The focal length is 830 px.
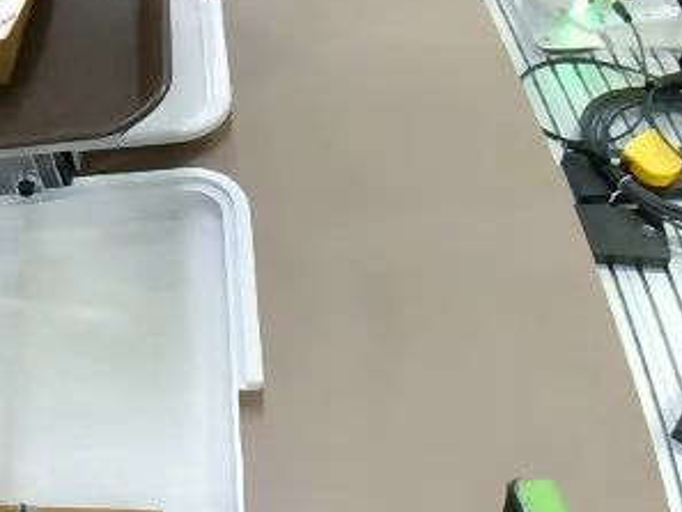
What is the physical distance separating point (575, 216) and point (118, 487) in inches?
14.93

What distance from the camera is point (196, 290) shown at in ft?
1.80

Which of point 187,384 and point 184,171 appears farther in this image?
point 184,171

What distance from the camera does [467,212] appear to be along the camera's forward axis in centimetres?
61.1

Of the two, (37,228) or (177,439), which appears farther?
(37,228)

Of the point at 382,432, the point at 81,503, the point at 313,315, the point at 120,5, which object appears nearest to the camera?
the point at 120,5

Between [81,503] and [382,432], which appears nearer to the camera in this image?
[81,503]

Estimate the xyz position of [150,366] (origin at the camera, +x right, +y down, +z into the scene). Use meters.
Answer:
(-0.119, 0.070, 0.511)

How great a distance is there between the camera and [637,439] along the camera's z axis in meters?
0.51

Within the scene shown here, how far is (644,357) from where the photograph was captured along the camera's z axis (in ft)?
2.37

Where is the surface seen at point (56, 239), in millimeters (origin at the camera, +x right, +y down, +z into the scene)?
(-201, -12, 567)

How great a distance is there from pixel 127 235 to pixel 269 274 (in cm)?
10.5

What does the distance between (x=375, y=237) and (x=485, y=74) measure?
0.691ft

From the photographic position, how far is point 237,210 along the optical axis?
568mm

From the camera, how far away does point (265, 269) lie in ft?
1.87

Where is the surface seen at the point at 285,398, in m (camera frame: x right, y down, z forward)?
(-0.033, 0.088, 0.511)

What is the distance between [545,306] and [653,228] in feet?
0.94

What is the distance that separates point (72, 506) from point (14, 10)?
27.8cm

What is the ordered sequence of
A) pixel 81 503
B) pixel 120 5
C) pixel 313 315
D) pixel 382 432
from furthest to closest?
pixel 313 315
pixel 382 432
pixel 81 503
pixel 120 5

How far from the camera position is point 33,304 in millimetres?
535

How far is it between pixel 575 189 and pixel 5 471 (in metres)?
0.60

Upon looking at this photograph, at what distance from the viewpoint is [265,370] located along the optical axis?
52.2 cm

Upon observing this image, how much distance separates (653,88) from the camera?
0.90m
